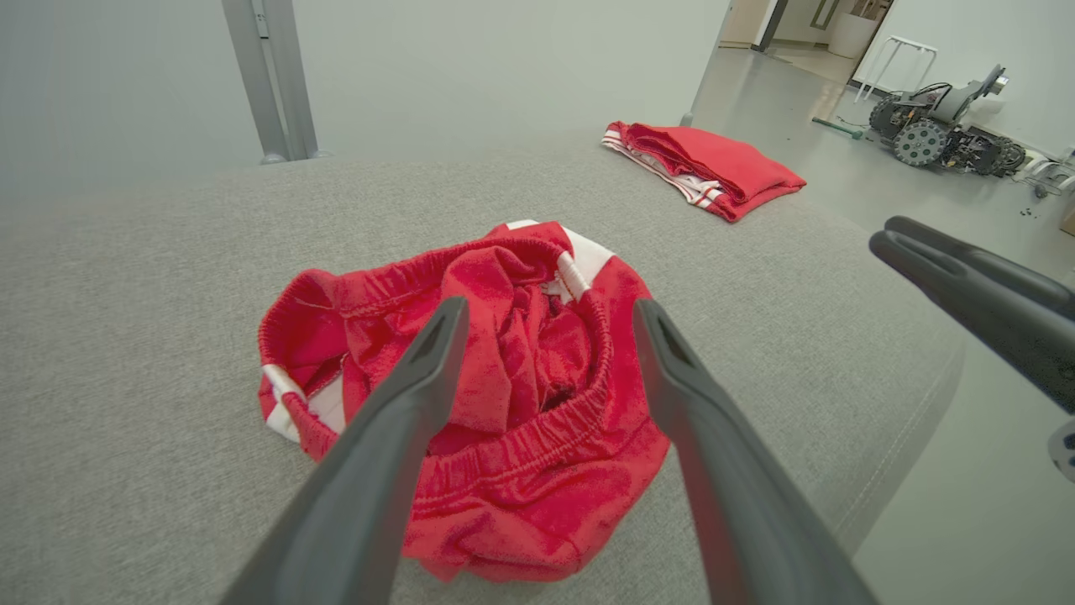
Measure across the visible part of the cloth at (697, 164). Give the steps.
Actual span ~ 20.8 cm
Opposite edges: (610, 124), (773, 199)
Apparent span = sqrt((773 - 610)**2 + (199 - 124)**2) = 179 px
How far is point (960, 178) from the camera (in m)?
2.059
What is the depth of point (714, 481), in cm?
6.3
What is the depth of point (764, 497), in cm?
5.7
